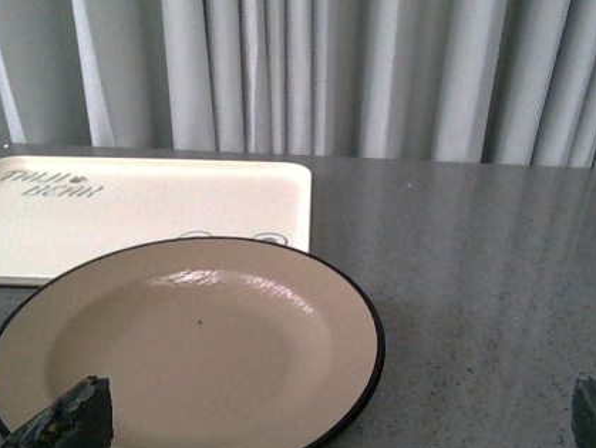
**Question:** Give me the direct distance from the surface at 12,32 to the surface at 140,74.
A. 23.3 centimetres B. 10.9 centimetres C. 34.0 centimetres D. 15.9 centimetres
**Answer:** D. 15.9 centimetres

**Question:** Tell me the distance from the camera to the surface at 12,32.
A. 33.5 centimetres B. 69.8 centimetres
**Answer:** B. 69.8 centimetres

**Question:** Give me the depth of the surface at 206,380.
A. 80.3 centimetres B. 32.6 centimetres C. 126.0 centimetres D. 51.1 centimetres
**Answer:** B. 32.6 centimetres

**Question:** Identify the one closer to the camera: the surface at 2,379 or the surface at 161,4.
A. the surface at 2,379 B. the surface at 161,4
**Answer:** A. the surface at 2,379

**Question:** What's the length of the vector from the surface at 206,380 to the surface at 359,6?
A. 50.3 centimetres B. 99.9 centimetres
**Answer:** A. 50.3 centimetres

